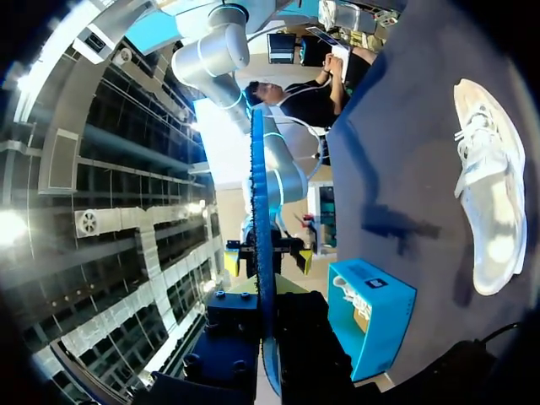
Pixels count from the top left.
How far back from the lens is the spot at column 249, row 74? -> around 2.03 m
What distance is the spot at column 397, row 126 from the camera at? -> around 0.34 m
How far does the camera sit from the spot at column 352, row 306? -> around 0.64 m
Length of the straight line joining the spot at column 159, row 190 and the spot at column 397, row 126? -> around 5.60 m
